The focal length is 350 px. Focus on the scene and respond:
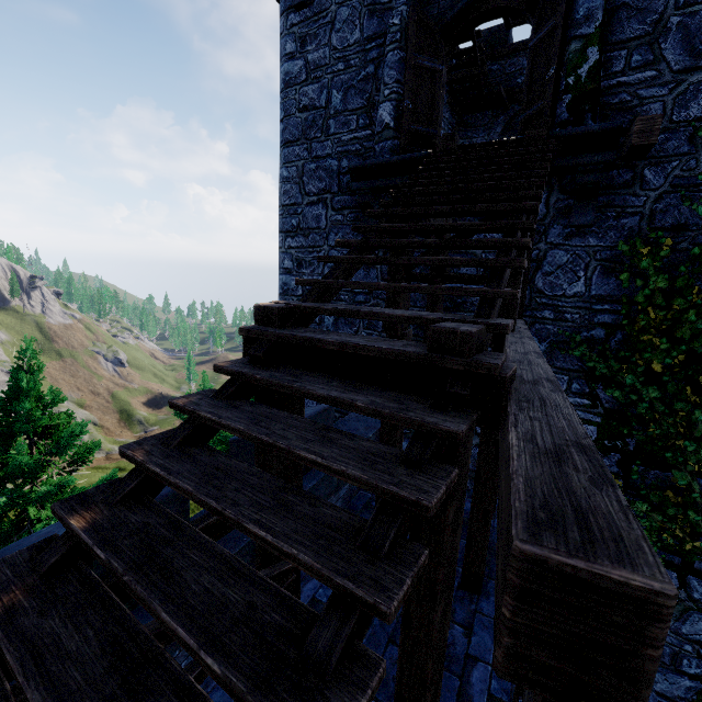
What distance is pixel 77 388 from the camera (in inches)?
3095

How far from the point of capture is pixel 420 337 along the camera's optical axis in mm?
7523

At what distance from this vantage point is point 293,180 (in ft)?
28.8

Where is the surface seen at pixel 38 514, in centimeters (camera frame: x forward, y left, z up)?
(1139, 1013, -532)

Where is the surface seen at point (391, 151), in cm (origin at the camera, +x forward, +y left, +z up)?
(710, -81, 403)

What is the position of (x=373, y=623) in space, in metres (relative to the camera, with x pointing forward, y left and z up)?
(4.39, -0.28, -3.41)

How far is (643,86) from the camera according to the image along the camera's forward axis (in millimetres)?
5090

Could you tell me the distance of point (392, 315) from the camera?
2.36 meters

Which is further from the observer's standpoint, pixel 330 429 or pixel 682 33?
pixel 682 33

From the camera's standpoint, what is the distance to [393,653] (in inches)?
160

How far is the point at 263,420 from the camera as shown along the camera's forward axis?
204 centimetres

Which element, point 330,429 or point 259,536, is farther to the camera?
point 330,429

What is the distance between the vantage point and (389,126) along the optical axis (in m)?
7.04

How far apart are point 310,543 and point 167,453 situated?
1.11m

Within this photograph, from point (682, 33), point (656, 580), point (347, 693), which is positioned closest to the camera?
point (656, 580)

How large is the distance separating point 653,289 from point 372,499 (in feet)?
19.2

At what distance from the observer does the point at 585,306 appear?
585 cm

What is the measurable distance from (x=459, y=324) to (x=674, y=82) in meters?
6.00

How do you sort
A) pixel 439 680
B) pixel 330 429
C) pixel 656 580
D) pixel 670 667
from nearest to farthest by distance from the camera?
pixel 656 580 → pixel 330 429 → pixel 439 680 → pixel 670 667

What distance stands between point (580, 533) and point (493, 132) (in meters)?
15.9

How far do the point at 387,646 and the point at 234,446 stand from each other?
3422mm

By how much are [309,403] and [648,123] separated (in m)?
8.31

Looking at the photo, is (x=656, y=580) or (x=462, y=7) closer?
(x=656, y=580)
